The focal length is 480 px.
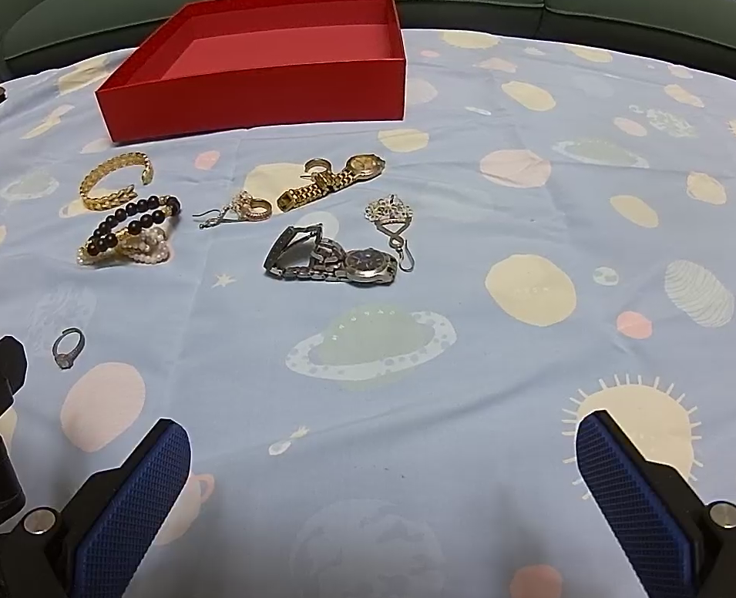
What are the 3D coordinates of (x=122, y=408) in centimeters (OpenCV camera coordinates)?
(-11.0, 5.0, 19.0)

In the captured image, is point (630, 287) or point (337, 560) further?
point (630, 287)

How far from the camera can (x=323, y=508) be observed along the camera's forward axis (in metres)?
0.16

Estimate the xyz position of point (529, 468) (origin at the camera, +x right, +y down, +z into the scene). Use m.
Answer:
(0.062, 0.066, 0.168)

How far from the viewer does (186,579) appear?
144 millimetres

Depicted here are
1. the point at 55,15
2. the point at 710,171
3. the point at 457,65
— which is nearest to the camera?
the point at 710,171

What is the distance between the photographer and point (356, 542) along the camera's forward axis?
6.08 inches

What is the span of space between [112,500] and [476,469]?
13.4cm

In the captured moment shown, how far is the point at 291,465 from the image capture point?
0.17 metres

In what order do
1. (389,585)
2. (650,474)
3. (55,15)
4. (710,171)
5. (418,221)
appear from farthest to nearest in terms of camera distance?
(55,15), (710,171), (418,221), (389,585), (650,474)

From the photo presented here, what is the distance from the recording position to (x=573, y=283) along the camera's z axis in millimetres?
227

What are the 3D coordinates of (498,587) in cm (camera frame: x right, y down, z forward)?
(4.5, 10.2, 14.0)

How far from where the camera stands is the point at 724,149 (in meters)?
0.32

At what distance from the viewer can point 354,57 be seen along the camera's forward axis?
0.41 meters

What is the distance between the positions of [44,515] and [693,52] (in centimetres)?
126.5

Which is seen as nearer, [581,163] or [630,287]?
[630,287]

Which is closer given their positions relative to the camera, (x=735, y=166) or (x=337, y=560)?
(x=337, y=560)

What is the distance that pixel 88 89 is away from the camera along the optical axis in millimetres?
422

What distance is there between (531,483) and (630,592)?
0.06 meters

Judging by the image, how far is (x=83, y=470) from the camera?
0.17 metres

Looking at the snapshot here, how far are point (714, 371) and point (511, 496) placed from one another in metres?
0.12

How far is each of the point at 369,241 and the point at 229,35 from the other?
0.39 metres

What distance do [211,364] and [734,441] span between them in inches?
9.59
